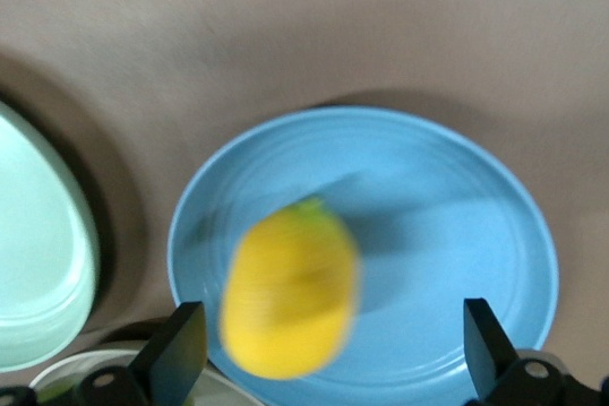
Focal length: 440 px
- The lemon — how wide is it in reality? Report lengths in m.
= 0.060
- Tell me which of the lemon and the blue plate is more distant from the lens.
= blue plate
